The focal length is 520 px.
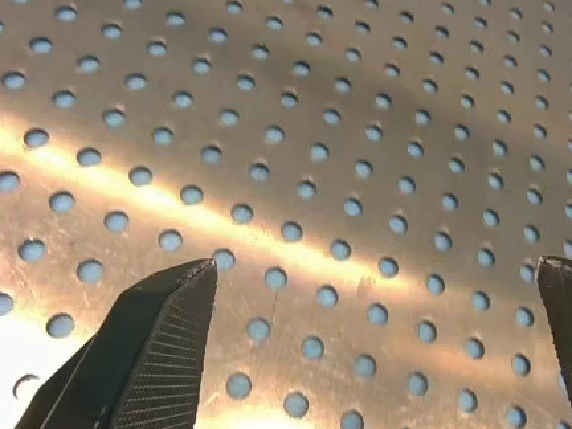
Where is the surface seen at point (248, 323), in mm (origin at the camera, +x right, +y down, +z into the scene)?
(-12, 35, 168)

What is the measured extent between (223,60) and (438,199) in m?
0.102

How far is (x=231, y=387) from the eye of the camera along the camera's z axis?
157 mm

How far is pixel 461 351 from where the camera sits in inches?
7.07

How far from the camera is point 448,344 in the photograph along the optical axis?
180 millimetres

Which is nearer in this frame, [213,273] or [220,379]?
[213,273]

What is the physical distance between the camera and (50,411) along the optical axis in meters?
0.062

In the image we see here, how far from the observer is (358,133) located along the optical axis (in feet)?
0.681

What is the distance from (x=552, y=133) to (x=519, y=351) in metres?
0.107

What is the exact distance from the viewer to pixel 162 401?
0.073 meters

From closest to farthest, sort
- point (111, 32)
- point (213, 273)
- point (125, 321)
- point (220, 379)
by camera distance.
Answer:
point (125, 321) < point (213, 273) < point (220, 379) < point (111, 32)

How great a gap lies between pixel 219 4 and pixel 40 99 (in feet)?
0.270

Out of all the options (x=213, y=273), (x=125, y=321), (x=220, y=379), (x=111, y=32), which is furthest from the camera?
(x=111, y=32)

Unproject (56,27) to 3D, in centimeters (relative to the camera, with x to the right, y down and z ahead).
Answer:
(-8.5, -7.0, 19.7)

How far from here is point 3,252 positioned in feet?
0.526

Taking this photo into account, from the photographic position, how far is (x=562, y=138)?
23.2 cm

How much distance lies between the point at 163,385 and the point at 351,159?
143mm

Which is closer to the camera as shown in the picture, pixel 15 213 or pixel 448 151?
pixel 15 213

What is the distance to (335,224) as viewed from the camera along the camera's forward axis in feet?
0.623

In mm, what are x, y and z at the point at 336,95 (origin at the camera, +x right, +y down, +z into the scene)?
(21, -49, 213)

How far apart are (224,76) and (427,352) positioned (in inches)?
5.03

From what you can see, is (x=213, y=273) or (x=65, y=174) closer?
(x=213, y=273)

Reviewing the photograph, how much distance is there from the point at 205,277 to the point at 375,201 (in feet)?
0.356
